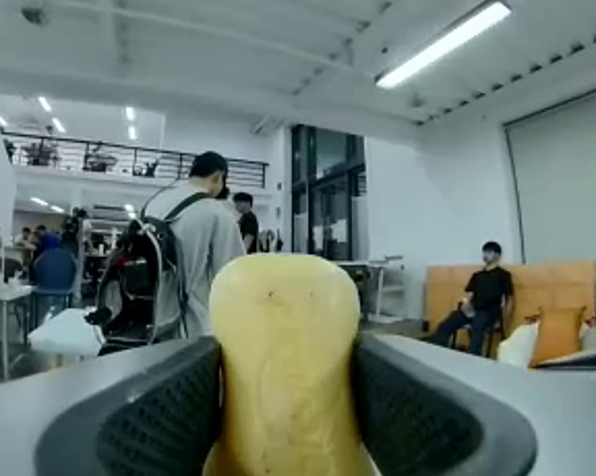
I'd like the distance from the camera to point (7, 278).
~2.25 meters
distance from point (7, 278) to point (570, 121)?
~5.85 meters
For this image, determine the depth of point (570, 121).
~2.68 meters
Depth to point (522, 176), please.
~3.25 meters
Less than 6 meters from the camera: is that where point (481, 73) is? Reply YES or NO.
YES
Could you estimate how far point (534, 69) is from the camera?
~2.66 meters
